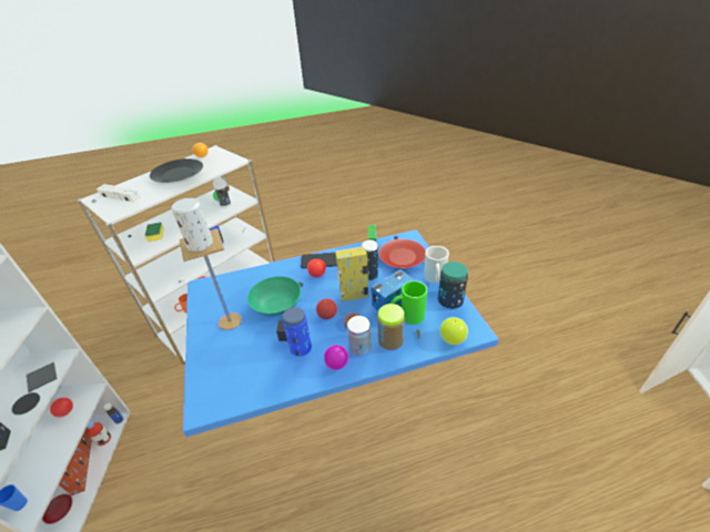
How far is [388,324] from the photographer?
1.060 m

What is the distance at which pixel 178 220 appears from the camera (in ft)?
3.155

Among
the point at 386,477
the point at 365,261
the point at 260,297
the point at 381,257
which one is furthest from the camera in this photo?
the point at 386,477

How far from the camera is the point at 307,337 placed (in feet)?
3.609

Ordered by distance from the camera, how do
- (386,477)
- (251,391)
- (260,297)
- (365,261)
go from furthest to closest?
(386,477) > (260,297) > (365,261) > (251,391)

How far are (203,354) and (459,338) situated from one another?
72.4 centimetres

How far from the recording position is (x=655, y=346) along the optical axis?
220.3cm

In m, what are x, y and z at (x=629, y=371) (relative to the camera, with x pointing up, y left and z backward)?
(-0.550, -1.425, -2.090)

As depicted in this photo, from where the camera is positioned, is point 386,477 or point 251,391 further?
point 386,477

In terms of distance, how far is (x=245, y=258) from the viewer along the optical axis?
2598mm

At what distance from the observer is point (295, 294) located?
1299 millimetres

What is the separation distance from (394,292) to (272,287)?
41.4cm

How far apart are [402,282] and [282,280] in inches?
15.70

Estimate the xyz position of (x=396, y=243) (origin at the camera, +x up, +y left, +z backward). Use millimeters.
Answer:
(84, -154, -1487)

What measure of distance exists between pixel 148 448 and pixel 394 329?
1546 millimetres

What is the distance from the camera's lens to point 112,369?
7.490ft

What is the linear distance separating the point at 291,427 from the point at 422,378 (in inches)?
28.03

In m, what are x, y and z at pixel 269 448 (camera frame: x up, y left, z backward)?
(-0.854, 0.402, -1.884)

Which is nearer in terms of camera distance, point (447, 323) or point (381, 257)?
point (447, 323)

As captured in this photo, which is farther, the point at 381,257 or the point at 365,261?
the point at 381,257

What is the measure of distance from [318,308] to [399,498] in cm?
102.1

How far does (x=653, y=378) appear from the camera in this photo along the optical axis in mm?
1922

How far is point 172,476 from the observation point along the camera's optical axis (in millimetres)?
1810
